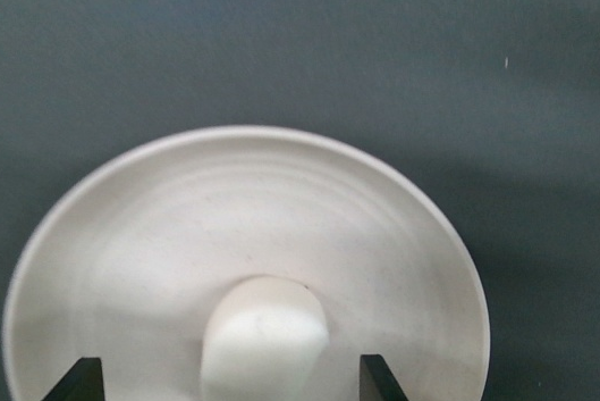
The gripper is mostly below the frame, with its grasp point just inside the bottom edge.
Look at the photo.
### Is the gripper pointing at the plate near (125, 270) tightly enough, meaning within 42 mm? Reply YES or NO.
NO

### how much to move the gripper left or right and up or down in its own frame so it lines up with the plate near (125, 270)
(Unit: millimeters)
left by 48 mm, up by 37 mm

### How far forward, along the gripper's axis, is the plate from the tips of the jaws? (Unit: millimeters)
29 mm

